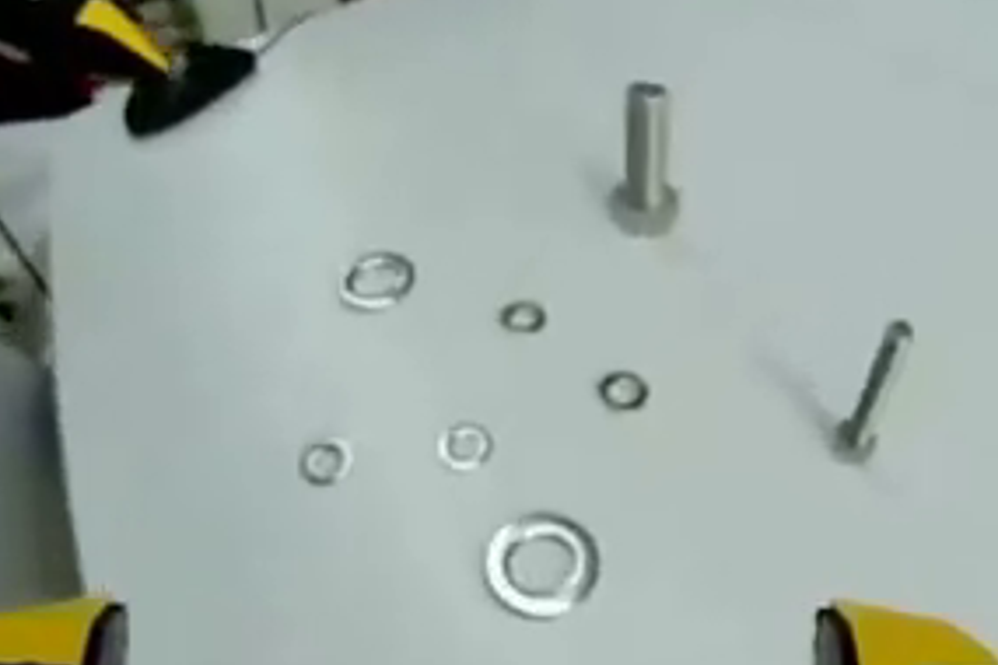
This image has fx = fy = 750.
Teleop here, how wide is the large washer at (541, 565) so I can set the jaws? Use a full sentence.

The span of the large washer at (541, 565) from edge to edge is 3.5 cm.

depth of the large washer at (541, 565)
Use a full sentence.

The camera sees the large washer at (541, 565) at a depth of 22.0 cm.

